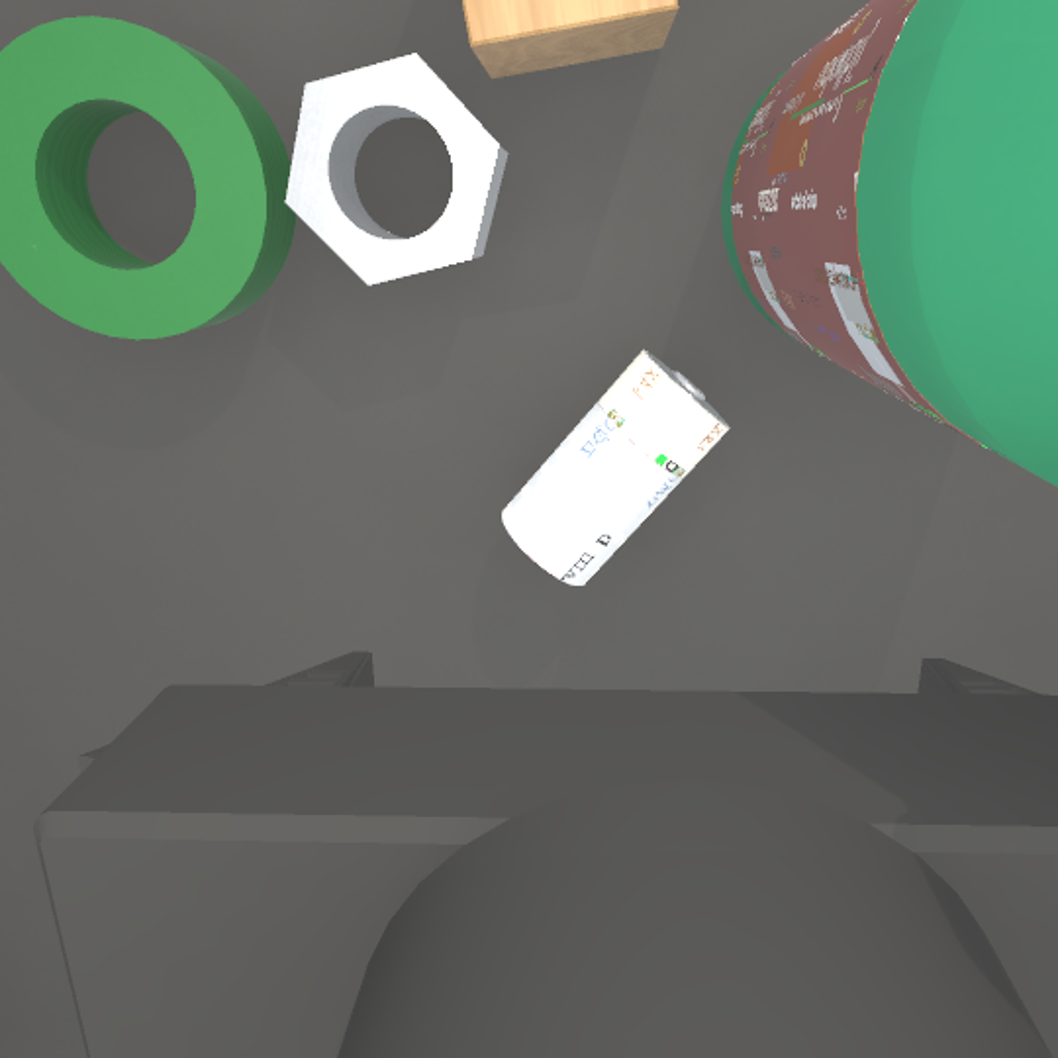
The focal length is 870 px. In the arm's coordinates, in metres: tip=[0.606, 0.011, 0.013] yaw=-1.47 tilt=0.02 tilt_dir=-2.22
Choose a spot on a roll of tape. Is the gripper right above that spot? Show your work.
Roll of tape: pixel (48, 194)
Going straight down, the gripper lands at: (632, 576)
Offset right in the picture ≈ -0.121 m
Offset up in the picture ≈ 0.091 m
Picture right, in the arm's axes = (cos(yaw), sin(yaw)) = (cos(-1.47), sin(-1.47)) = (0.101, -0.995)
Picture up, in the arm's axes = (-sin(yaw), cos(yaw)) = (0.995, 0.101)
Move = offset right * picture right + offset up * picture up = -0.121 * (0.101, -0.995) + 0.091 * (0.995, 0.101) = (0.078, 0.130) m
Goal = tip + move = (0.606, 0.011) + (0.078, 0.130) = (0.684, 0.141) m
Length of the move = sqrt(0.078^2 + 0.130^2) = 0.152 m
Lined up (within 0.02 m)? 0.152 >= 0.02, so no
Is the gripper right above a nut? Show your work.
Nut: pixel (337, 147)
Going straight down, the gripper lands at: (632, 576)
Offset right in the picture ≈ -0.061 m
Offset up in the picture ≈ 0.100 m
Picture right, in the arm's axes = (cos(yaw), sin(yaw)) = (cos(-1.47), sin(-1.47)) = (0.101, -0.995)
Picture up, in the arm's axes = (-sin(yaw), cos(yaw)) = (0.995, 0.101)
Move = offset right * picture right + offset up * picture up = -0.061 * (0.101, -0.995) + 0.100 * (0.995, 0.101) = (0.093, 0.071) m
Goal = tip + move = (0.606, 0.011) + (0.093, 0.071) = (0.699, 0.082) m
Length of the move = sqrt(0.093^2 + 0.071^2) = 0.117 m
Lined up (within 0.02 m)? 0.117 >= 0.02, so no
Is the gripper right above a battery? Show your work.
Battery: pixel (612, 471)
Going straight down, the gripper lands at: (632, 576)
Offset right in the picture ≈ -0.006 m
Offset up in the picture ≈ 0.035 m
Picture right, in the arm's axes = (cos(yaw), sin(yaw)) = (cos(-1.47), sin(-1.47)) = (0.101, -0.995)
Picture up, in the arm's axes = (-sin(yaw), cos(yaw)) = (0.995, 0.101)
Move = offset right * picture right + offset up * picture up = -0.006 * (0.101, -0.995) + 0.035 * (0.995, 0.101) = (0.034, 0.010) m
Goal = tip + move = (0.606, 0.011) + (0.034, 0.010) = (0.640, 0.021) m
Length of the move = sqrt(0.034^2 + 0.010^2) = 0.035 m
Lined up (within 0.02 m)? 0.035 >= 0.02, so no
